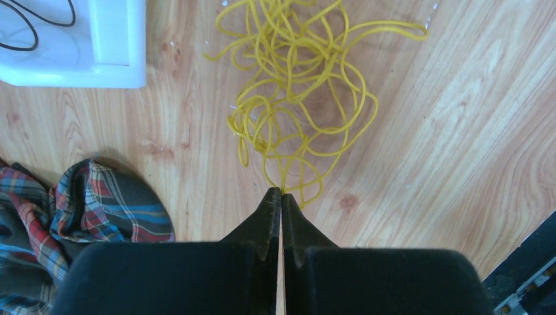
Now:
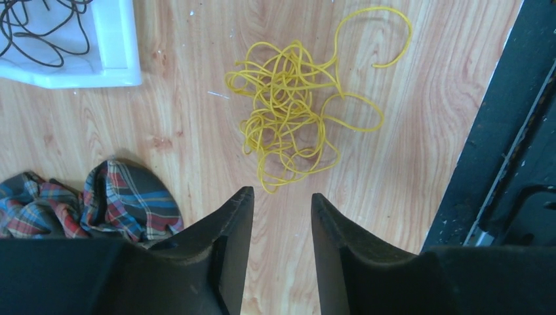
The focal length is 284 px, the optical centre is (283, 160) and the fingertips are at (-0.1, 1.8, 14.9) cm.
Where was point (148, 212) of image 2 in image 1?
[135, 224]
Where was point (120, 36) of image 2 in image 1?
[124, 23]
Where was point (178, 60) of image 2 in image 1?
[195, 59]
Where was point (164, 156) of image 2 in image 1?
[161, 166]
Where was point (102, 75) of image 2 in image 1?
[94, 72]
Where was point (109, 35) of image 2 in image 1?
[108, 21]
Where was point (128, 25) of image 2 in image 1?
[135, 7]
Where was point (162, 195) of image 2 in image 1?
[154, 209]
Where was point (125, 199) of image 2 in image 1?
[108, 209]
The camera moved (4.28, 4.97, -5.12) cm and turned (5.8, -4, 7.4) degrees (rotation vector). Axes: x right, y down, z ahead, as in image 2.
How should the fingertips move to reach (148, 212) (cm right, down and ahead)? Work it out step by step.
In image 1: (135, 224)
Lens distortion: small
Without the rotation = (135, 224) rotated by (-5.8, 4, -7.4) degrees = (166, 270)
Parallax in y = 270 - 212 = 58 px
Pixels from centre = 270 - 160 = 110 px
Depth = (focal length × move down - pixels from centre × move ahead) / parallax = (284 × 4.97 - 110 × (-5.12)) / 58 = (1411.48 - (-563.2)) / 58 = 1974.68 / 58 = 34.0 cm
Right of the camera = (x - centre x) × depth / focal length = (148 - 283) × 34.0 / 284 = -16.2 cm
Down from the camera = (y - centre y) × depth / focal length = (212 - 160) × 34.0 / 284 = 6.2 cm
Offset = (right, down, depth) - fingertips = (-16.2, 6.2, 34.0) - (-0.1, 1.8, 14.9) = (-16.1, 4.4, 19.1) cm
Would closing now pinch that exact spot? no
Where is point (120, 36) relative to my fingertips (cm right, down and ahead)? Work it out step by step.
In image 1: (124, 23)
Lens distortion: small
Without the rotation = (124, 23) rotated by (-5.8, 4, -7.4) degrees = (141, 79)
Parallax in y = 79 - 36 = 43 px
Pixels from centre = 79 - 160 = -81 px
Depth = (focal length × move down - pixels from centre × move ahead) / parallax = (284 × 4.97 - (-81) × (-5.12)) / 43 = (1411.48 - 414.72) / 43 = 996.76 / 43 = 23.2 cm
Right of the camera ≈ -13.5 cm
Down from the camera ≈ -10.2 cm
Offset = (right, down, depth) - fingertips = (-13.5, -10.2, 23.2) - (-0.1, 1.8, 14.9) = (-13.4, -12.0, 8.3) cm
Would closing now pinch that exact spot? no
